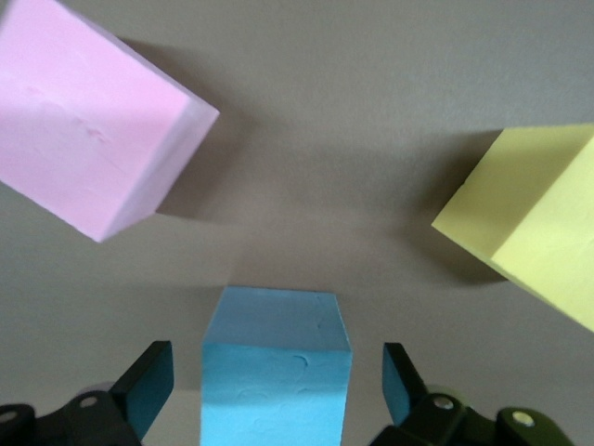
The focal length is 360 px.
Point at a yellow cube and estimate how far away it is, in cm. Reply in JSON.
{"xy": [521, 214], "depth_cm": 13.6}
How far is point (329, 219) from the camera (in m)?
0.194
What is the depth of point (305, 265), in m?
0.199
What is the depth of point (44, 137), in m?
0.122
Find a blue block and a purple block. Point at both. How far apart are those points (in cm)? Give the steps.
Blue block: at (277, 357), depth: about 14.2 cm
Purple block: at (99, 130), depth: about 12.2 cm
Offset across the image: about 10.3 cm
Depth offset = 14.2 - 12.2 = 2.0 cm
Straight-line distance = sqrt(offset across the image^2 + depth offset^2) = sqrt(10.3^2 + 2.0^2) = 10.5 cm
